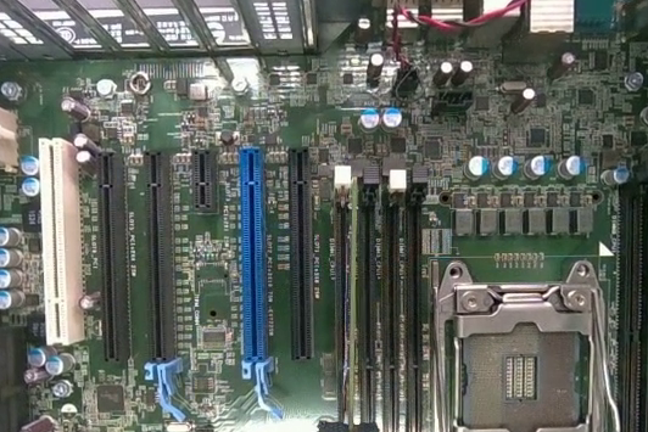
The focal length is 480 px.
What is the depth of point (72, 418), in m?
0.215
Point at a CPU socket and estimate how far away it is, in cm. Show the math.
Position in the image: (521, 394)
Endpoints: (433, 374), (609, 374)
Size in pixels = 609 - 433 = 176 px
Physical size ≈ 7.7 cm
Distance = focal length · physical size / size in pixels = 480 · 7.7 / 176 = 21.0 cm
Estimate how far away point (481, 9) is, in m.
0.181
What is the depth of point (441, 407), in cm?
21.1
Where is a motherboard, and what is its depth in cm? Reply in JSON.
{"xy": [446, 245], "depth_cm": 21.0}
